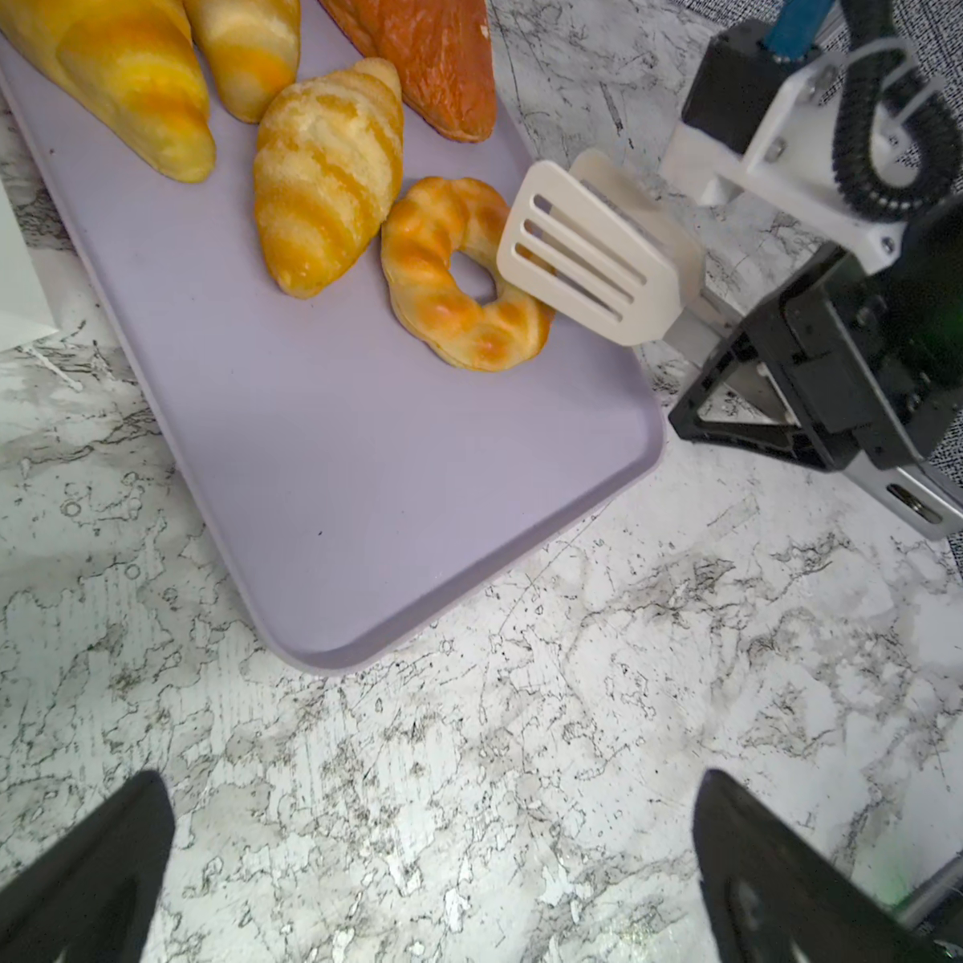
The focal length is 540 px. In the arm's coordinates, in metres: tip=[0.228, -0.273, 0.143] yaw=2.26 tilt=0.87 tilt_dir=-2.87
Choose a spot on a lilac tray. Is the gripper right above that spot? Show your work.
Lilac tray: at (380, 473)
Spot straight below the gripper: (271, 732)
Gap right in the picture ≈ 0.041 m
Gap up in the picture ≈ 0.106 m
Picture right, in the arm's axes = (cos(yaw), sin(yaw)) = (cos(2.26), sin(2.26)) = (-0.636, 0.772)
Picture up, in the arm's axes = (-sin(yaw), cos(yaw)) = (-0.772, -0.636)
Move = gap right × picture right + gap up × picture up = 0.041 × (-0.636, 0.772) + 0.106 × (-0.772, -0.636) = (-0.108, -0.036) m
Target = tip + move = (0.228, -0.273) + (-0.108, -0.036) = (0.120, -0.309) m
Distance to move = √((-0.108)² + (-0.036)²) = 0.114 m
Lined up (within 0.02 m)? 0.114 ≥ 0.02, so no
